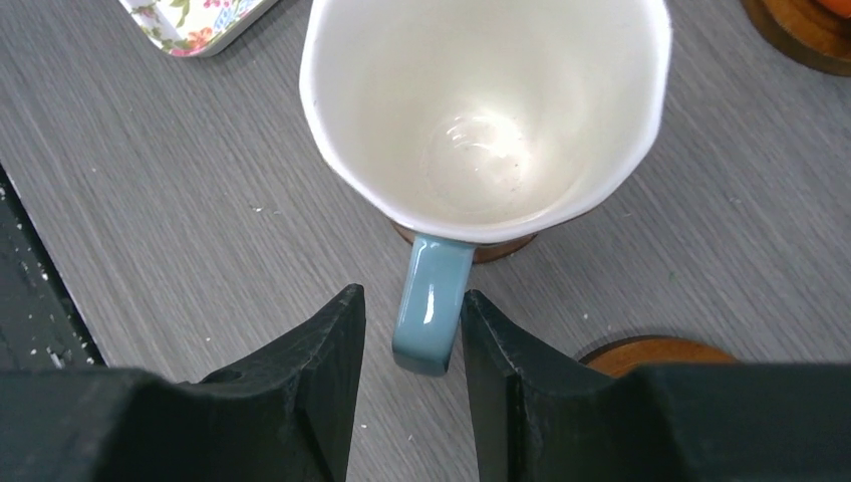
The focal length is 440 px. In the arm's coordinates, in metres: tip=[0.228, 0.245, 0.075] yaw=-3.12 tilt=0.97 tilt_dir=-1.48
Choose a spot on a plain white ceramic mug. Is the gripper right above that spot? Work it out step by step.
Plain white ceramic mug: at (483, 100)
Where the gripper would land: (411, 299)
Gap right in the image ≈ 0.025 m
Gap up in the image ≈ 0.067 m
Image right, in the arm's axes = (cos(yaw), sin(yaw)) = (cos(-3.12), sin(-3.12)) = (-1.000, -0.022)
Image up, in the arm's axes = (-sin(yaw), cos(yaw)) = (0.022, -1.000)
Move = gap right × image right + gap up × image up = 0.025 × (-1.000, -0.022) + 0.067 × (0.022, -1.000) = (-0.024, -0.068) m
Target = tip + move = (0.228, 0.245) + (-0.024, -0.068) = (0.204, 0.177) m
Distance to move = √((-0.024)² + (-0.068)²) = 0.072 m
Lined up (within 0.02 m)? 0.072 ≥ 0.02, so no
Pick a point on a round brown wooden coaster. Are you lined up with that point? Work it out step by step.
Round brown wooden coaster: at (805, 29)
Where the gripper would land: (411, 299)
Gap right in the image ≈ 0.167 m
Gap up in the image ≈ 0.114 m
Image right, in the arm's axes = (cos(yaw), sin(yaw)) = (cos(-3.12), sin(-3.12)) = (-1.000, -0.022)
Image up, in the arm's axes = (-sin(yaw), cos(yaw)) = (0.022, -1.000)
Move = gap right × image right + gap up × image up = 0.167 × (-1.000, -0.022) + 0.114 × (0.022, -1.000) = (-0.164, -0.118) m
Target = tip + move = (0.228, 0.245) + (-0.164, -0.118) = (0.064, 0.127) m
Distance to move = √((-0.164)² + (-0.118)²) = 0.202 m
Lined up (within 0.02 m)? 0.202 ≥ 0.02, so no
